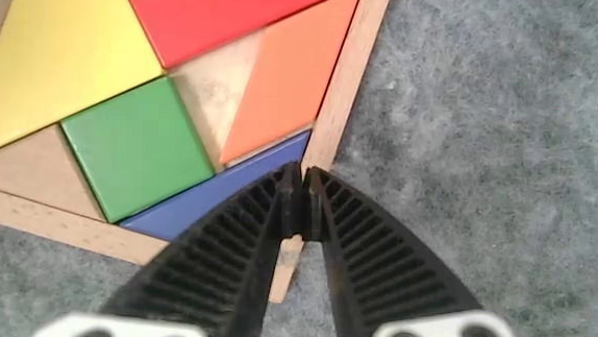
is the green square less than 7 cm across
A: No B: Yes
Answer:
B
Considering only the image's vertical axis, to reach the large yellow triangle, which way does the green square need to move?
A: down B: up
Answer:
B
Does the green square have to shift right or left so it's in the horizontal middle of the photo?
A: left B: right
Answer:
B
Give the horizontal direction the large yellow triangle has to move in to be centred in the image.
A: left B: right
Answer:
B
